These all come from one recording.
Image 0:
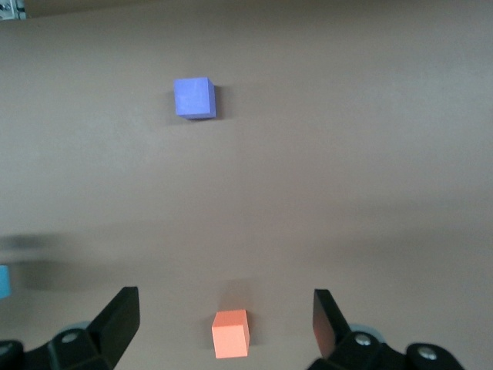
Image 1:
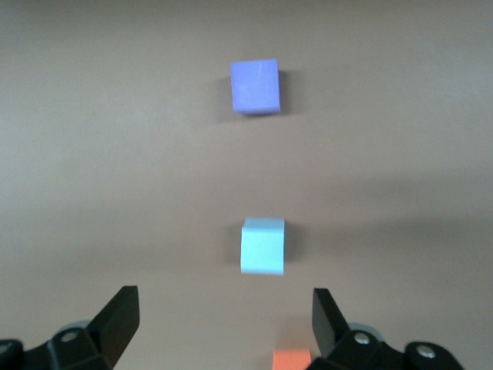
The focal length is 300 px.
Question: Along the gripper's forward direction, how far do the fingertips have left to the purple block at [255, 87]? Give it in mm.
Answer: 239

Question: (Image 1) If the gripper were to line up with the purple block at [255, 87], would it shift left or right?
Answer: right

